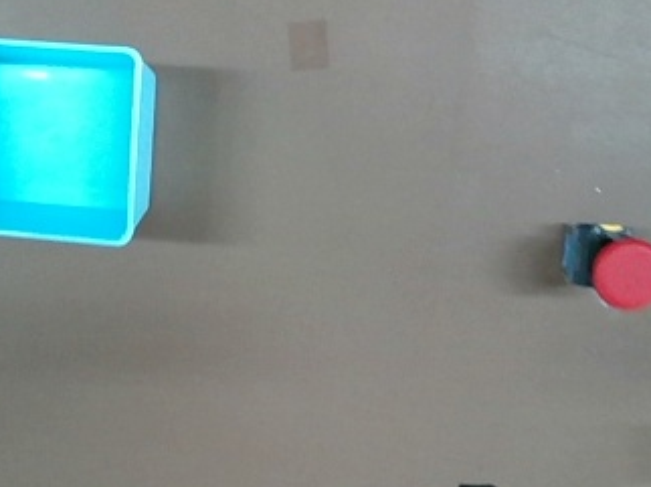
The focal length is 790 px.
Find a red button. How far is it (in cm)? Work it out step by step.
Pixel: (629, 271)
Opposite edges: (630, 239), (630, 310)
Apparent size = 310 - 239 = 71 px
Real size ~ 3.7 cm
Distance from the camera = focal length * real size / apparent size = 790 * 3.7 / 71 = 41.2 cm
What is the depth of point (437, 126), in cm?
48.1
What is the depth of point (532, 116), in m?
0.477
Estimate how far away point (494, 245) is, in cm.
48.9
